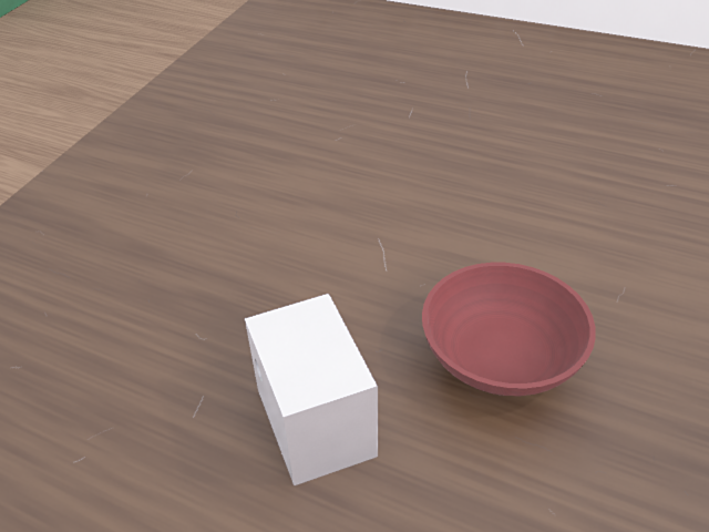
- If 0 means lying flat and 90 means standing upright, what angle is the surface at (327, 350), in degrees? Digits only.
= 0
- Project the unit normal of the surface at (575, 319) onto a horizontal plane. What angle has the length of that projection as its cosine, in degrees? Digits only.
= 24
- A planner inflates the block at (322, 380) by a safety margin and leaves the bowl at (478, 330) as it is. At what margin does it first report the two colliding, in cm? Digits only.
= 4.6
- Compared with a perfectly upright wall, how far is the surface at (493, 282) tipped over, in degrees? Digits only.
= 27
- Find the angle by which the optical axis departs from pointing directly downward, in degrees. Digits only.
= 46
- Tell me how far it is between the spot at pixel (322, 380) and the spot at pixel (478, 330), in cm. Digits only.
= 12.9
